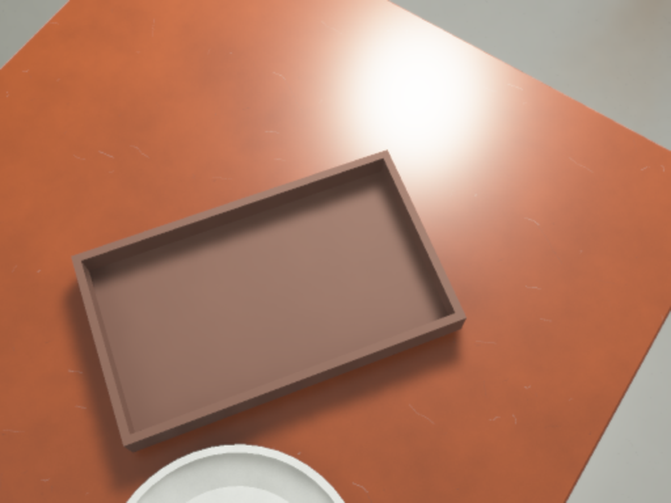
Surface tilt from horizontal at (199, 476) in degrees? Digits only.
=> 27
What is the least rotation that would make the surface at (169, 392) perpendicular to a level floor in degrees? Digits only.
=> 90
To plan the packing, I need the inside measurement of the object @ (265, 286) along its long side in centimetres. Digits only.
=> 22.3
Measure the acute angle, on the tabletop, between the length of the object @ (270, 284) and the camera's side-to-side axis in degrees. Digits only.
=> 21
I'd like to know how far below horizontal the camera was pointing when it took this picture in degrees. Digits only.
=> 67
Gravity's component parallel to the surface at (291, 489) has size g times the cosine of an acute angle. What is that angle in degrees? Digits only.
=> 65
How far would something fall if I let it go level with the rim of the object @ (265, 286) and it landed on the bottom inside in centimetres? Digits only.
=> 1.9
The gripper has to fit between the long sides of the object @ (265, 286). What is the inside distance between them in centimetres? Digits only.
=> 12.6
